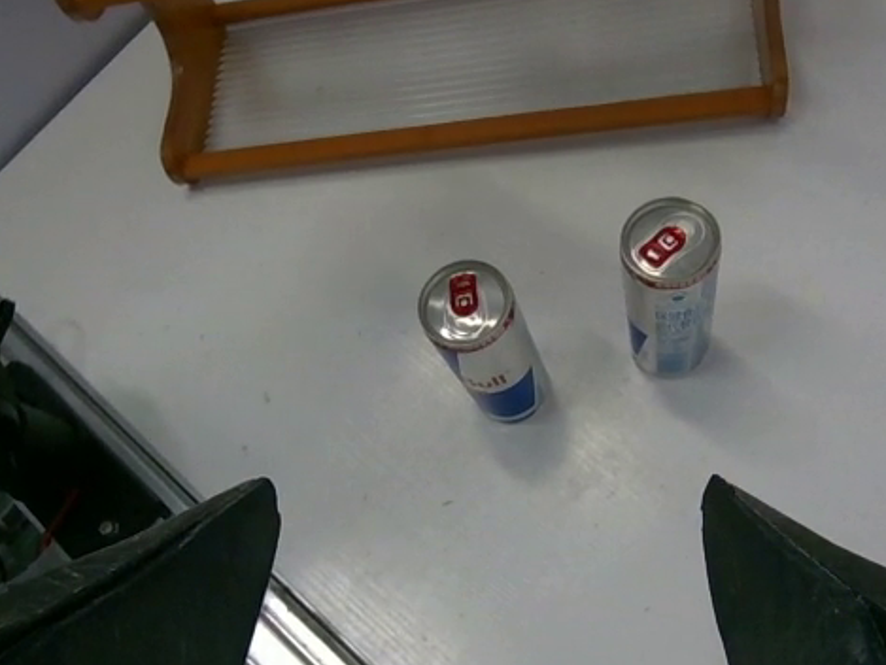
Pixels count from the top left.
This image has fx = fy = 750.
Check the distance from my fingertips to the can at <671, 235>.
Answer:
27.4 cm.
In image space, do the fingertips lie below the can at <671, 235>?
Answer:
Yes.
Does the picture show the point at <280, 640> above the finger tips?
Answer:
No.
